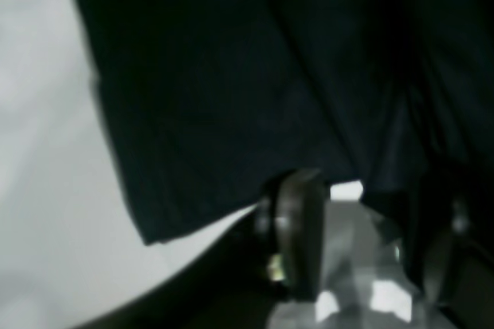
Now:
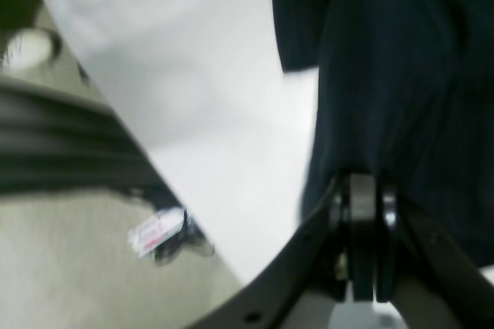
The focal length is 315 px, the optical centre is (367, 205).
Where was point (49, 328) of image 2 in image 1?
out of view
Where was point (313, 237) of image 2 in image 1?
on the gripper
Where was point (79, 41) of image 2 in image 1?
out of view
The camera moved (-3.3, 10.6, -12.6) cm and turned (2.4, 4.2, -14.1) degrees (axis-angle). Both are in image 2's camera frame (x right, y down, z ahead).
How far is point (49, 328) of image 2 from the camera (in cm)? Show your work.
In image 1: out of view, so can't triangulate
Depth ≈ 88.8 cm
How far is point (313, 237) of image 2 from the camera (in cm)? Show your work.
In image 1: it moves with the camera, so can't triangulate
Depth ≈ 8.6 cm
